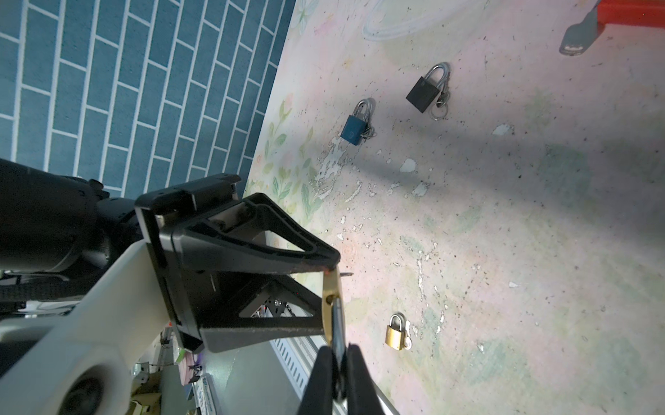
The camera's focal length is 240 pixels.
| the blue padlock at (x=353, y=129) camera depth | 37.4 centimeters. |
| point (x=54, y=260) depth from viewpoint | 14.4 centimeters. |
| the black padlock at (x=422, y=92) ↔ the blue padlock at (x=353, y=129) distance | 11.1 centimeters. |
| point (x=161, y=203) → point (x=230, y=158) length | 62.6 centimeters. |
| distance to point (x=381, y=338) minus distance to point (x=543, y=18) | 7.1 centimeters. |
| range to the black padlock at (x=422, y=92) | 29.6 centimeters. |
| lens-to-point (x=161, y=203) distance | 13.1 centimeters. |
| viewer distance to point (x=401, y=161) | 31.7 centimeters. |
